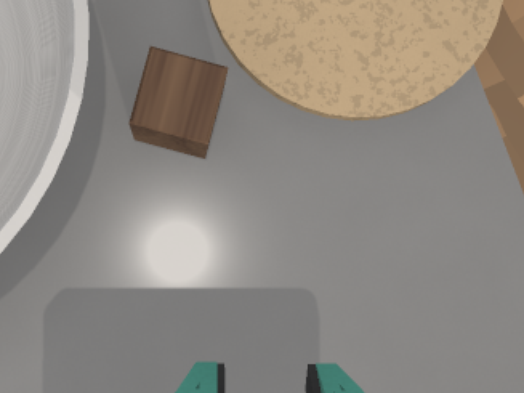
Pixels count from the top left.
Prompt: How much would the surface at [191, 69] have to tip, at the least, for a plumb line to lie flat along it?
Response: about 89°

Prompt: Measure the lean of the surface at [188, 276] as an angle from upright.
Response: about 90°

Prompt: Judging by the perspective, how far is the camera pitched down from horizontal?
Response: about 79°

